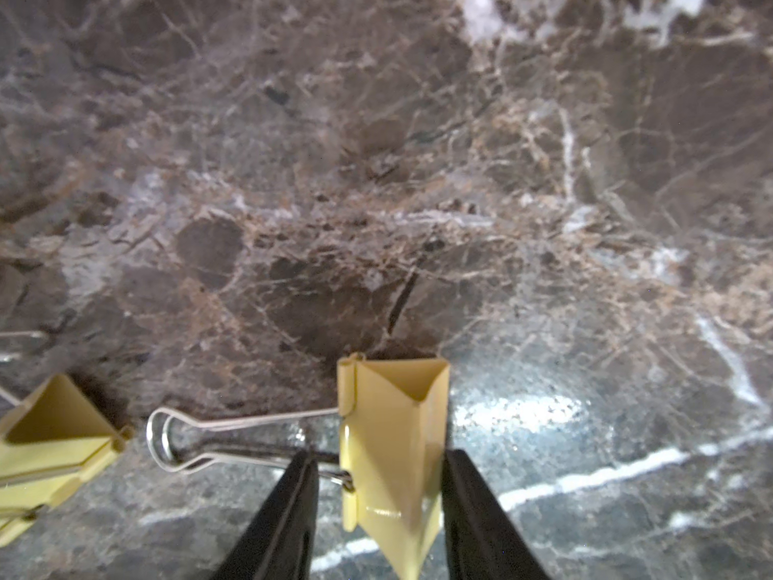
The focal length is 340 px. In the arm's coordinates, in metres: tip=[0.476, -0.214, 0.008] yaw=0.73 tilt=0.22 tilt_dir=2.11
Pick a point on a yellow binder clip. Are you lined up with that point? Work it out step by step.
Yellow binder clip: at (43, 451)
Spot straight below the gripper: (381, 467)
Error right in the picture ≈ -0.082 m
Error up in the picture ≈ 0.014 m
Picture right, in the arm's axes = (cos(yaw), sin(yaw)) = (cos(0.73), sin(0.73)) = (0.745, 0.667)
Picture up, in the arm's axes = (-sin(yaw), cos(yaw)) = (-0.667, 0.745)
Move = error right × picture right + error up × picture up = -0.082 × (0.745, 0.667) + 0.014 × (-0.667, 0.745) = (-0.070, -0.044) m
Goal = tip + move = (0.476, -0.214) + (-0.070, -0.044) = (0.406, -0.258) m
Distance to move = √((-0.070)² + (-0.044)²) = 0.083 m
Lined up (within 0.02 m)? 0.083 ≥ 0.02, so no
